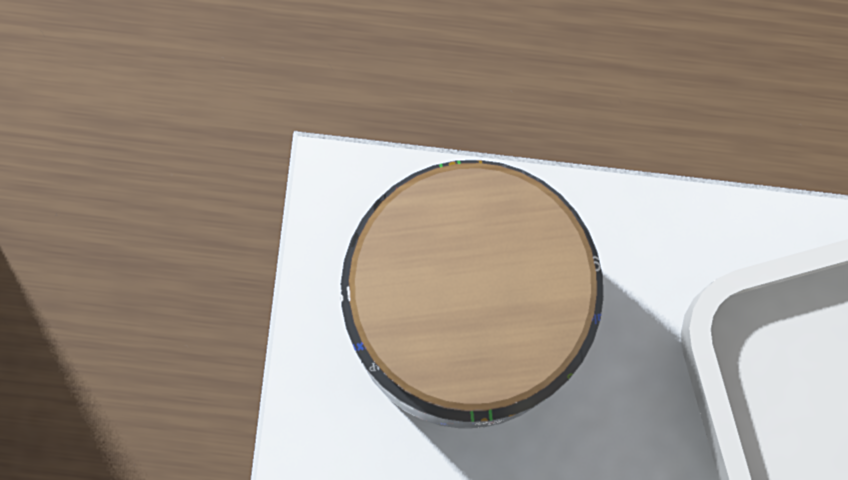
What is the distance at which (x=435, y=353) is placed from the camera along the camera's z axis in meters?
0.846

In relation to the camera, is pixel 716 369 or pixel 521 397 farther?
pixel 716 369

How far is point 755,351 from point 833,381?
3.2 centimetres

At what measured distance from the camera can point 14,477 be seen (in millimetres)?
1754

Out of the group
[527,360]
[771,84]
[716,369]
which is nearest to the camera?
[527,360]

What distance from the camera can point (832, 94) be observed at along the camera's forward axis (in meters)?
1.779

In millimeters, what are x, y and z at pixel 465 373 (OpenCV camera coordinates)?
(14, 44, 846)

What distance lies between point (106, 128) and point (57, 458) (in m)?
0.229

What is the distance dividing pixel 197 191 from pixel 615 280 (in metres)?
0.826

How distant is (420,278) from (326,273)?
0.449ft

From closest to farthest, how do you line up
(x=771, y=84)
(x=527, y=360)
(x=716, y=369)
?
(x=527, y=360) → (x=716, y=369) → (x=771, y=84)

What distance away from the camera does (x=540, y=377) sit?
0.846 meters

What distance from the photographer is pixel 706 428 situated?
96.8 cm

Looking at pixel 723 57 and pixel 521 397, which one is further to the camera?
pixel 723 57

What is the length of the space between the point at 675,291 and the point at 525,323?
147 millimetres

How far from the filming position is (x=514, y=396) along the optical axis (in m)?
0.845

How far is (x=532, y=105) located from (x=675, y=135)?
0.331 ft

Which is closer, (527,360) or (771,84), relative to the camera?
(527,360)

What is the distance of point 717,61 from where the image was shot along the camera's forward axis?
1.781 meters

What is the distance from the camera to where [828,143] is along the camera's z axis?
177.5cm

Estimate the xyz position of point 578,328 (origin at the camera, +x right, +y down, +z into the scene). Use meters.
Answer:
(0.051, 0.029, 0.847)

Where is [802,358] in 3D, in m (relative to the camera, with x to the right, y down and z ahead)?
(0.143, 0.045, 0.975)

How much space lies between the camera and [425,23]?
1783mm
